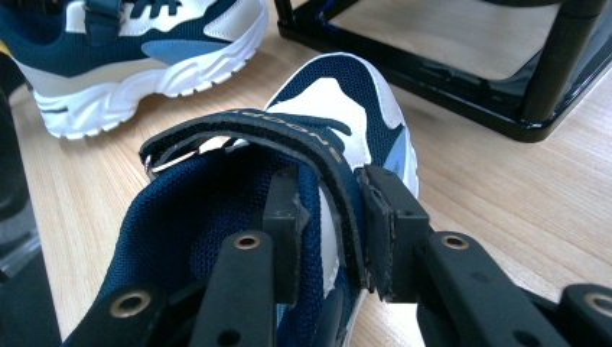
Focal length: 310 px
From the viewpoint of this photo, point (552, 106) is 176 mm away.
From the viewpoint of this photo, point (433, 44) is 270 mm away.
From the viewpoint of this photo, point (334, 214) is 90 mm away.
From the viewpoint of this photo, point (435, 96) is 225 mm away.
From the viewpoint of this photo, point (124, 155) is 278 mm away.
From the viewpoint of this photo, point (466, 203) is 179 mm away.
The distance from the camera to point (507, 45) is 247 mm.
